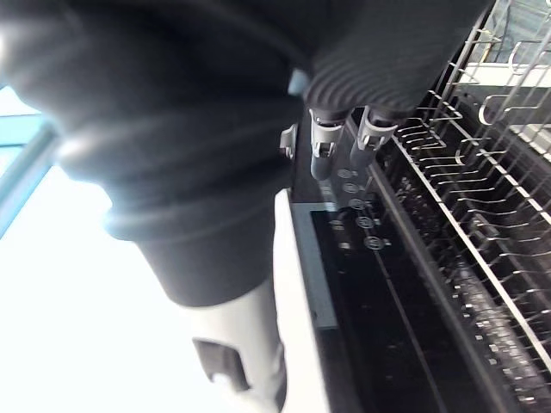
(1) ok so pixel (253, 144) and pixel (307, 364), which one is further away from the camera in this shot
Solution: pixel (307, 364)
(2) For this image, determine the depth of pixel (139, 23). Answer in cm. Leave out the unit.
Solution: 4.2
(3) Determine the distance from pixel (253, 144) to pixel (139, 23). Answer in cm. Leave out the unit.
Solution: 2.9
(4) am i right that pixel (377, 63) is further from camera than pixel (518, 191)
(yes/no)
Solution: no
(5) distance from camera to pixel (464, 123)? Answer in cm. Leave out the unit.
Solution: 42.8
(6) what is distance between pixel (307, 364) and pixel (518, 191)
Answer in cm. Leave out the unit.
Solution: 37.9
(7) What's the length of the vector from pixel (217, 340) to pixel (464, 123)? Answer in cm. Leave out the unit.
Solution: 52.6
